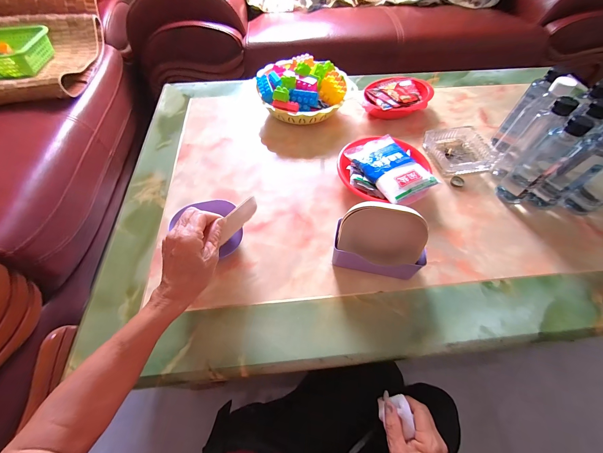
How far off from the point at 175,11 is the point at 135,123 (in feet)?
1.53

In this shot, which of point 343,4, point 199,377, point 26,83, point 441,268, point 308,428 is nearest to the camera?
point 199,377

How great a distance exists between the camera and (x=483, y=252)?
48.4 cm

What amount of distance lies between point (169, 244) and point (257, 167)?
1.084ft

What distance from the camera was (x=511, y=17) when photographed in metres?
1.22

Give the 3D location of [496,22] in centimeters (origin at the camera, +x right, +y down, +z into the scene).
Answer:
(92.8, -96.9, 123.5)

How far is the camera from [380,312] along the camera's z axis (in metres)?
0.41

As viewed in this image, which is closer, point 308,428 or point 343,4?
point 308,428

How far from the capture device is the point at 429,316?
418 mm

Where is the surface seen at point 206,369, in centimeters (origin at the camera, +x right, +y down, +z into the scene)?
(-13.7, 20.7, 37.5)

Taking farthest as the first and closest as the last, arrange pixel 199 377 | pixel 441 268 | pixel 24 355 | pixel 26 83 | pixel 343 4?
pixel 343 4
pixel 26 83
pixel 24 355
pixel 441 268
pixel 199 377

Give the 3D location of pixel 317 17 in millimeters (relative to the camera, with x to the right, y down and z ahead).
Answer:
(75, -991, 1233)

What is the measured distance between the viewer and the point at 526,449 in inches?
32.18

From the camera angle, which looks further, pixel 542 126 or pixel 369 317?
pixel 542 126

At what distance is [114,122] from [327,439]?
3.993 ft

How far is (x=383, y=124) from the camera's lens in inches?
26.67

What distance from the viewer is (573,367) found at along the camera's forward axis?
2.896ft

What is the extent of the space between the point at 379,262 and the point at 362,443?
0.28 m

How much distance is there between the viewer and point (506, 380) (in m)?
0.86

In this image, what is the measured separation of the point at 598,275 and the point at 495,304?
8.02 inches

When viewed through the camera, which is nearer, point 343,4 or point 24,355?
point 24,355

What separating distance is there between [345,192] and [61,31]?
1279mm

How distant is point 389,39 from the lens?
1.06 m
